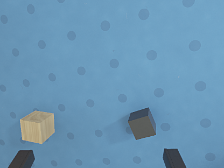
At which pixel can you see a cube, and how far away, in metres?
[142,124], 0.238 metres

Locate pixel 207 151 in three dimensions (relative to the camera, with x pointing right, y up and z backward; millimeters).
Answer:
(150, -106, -257)

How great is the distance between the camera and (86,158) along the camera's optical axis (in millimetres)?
318

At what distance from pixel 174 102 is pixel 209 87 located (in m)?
0.05

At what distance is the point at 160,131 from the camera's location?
267mm

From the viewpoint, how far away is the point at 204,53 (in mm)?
224

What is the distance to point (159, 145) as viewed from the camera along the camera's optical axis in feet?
0.90

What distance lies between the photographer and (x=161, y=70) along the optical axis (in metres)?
0.24

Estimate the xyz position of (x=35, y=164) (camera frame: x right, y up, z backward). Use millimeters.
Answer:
(-165, -174, -356)

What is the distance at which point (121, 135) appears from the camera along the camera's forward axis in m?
0.29

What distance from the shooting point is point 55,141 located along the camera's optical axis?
327mm

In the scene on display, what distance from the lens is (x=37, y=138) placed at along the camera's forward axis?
0.929 feet

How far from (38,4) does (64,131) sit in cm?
22.8

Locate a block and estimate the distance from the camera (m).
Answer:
(37, 126), 0.277 m

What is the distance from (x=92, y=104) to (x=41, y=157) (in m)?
0.18
